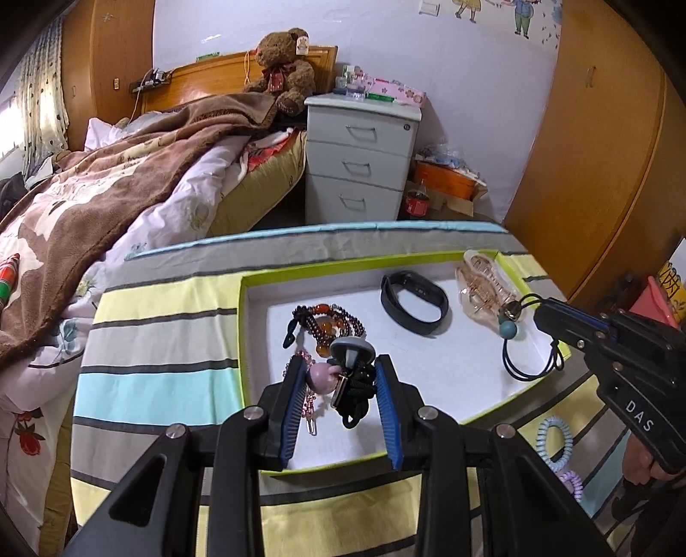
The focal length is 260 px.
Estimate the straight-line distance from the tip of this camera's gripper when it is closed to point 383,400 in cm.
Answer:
4.3

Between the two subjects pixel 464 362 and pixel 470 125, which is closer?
pixel 464 362

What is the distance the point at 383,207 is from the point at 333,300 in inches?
33.32

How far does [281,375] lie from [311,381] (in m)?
0.082

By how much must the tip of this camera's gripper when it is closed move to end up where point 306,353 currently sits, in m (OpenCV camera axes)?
(-0.025, 0.010, 0.065)

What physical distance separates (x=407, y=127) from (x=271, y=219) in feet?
2.261

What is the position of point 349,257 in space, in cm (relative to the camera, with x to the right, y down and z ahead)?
(1.1, -4.0, 27.9)

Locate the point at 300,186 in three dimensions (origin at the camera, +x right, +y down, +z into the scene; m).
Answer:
(-0.162, -0.458, 1.038)

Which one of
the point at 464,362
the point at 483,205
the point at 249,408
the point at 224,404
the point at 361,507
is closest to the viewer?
the point at 249,408

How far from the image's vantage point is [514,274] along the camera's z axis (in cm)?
24.7

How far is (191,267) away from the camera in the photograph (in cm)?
25.0

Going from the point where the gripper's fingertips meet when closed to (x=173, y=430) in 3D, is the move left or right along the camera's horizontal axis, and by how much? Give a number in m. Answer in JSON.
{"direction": "left", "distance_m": 0.051}

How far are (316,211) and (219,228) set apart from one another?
0.540 metres

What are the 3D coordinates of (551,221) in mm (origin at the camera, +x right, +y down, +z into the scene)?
(811, -282, 736)

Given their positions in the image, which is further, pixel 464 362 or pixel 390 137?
pixel 390 137

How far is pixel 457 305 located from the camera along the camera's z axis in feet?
0.808

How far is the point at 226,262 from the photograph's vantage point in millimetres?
259

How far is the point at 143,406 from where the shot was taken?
0.149 metres

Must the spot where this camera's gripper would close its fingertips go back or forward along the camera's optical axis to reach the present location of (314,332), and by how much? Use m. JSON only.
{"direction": "forward", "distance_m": 0.064}

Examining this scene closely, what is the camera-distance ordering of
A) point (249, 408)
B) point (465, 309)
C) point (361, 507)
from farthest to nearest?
1. point (465, 309)
2. point (361, 507)
3. point (249, 408)

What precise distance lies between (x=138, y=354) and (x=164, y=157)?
0.739 metres

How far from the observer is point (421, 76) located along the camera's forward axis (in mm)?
886

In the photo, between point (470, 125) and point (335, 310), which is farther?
point (470, 125)

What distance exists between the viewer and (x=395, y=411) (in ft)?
0.253

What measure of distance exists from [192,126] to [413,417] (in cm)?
101.9

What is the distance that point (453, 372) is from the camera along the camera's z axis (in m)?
0.196

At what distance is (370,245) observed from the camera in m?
0.297
